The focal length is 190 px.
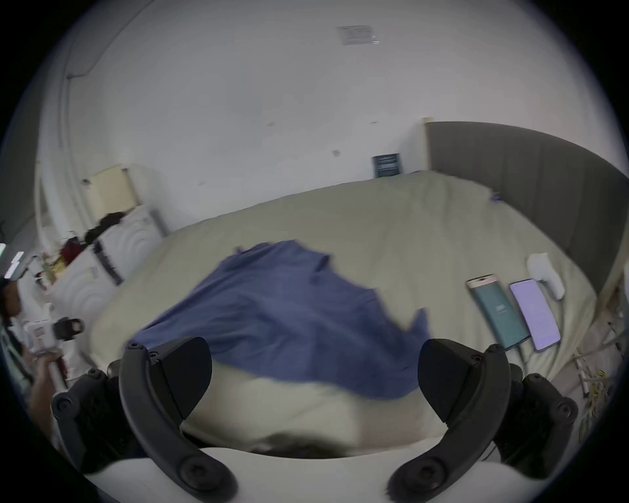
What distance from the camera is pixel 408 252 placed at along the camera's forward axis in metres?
0.41

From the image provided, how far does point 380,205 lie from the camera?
2.211 feet

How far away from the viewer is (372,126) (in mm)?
941

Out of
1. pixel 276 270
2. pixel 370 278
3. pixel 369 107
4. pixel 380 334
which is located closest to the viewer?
pixel 380 334

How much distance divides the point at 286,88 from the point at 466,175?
108.1 centimetres

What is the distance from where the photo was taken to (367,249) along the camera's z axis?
0.48m

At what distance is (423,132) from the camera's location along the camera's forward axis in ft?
2.84

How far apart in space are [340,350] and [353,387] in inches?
2.58

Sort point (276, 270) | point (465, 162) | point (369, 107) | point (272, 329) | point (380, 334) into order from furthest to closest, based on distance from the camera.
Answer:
point (369, 107) → point (465, 162) → point (276, 270) → point (272, 329) → point (380, 334)

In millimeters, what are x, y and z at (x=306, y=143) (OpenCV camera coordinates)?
(-48, -667, 1024)

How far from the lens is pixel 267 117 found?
0.93 m

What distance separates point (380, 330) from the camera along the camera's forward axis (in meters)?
0.27

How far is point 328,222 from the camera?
665mm

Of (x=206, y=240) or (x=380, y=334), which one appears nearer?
(x=380, y=334)

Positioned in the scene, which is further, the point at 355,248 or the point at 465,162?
the point at 465,162

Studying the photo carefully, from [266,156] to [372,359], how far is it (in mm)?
1202

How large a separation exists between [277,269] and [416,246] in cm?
35.7

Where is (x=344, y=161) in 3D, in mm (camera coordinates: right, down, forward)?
(188, -568, 1076)

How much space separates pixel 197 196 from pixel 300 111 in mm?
977

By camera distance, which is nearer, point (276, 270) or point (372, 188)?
point (276, 270)

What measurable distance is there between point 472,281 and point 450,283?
51 mm

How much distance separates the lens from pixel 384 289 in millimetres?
351

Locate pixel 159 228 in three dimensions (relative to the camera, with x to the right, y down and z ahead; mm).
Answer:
(-1527, -229, 1407)
